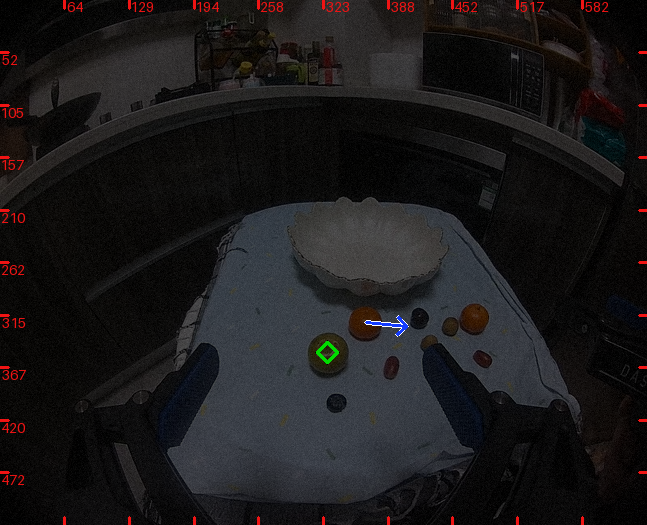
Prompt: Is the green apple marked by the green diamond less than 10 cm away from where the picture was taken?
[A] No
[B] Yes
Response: A

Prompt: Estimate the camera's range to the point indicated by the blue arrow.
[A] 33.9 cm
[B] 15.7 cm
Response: A

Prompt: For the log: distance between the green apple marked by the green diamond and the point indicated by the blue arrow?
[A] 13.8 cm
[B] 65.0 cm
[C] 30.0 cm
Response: A

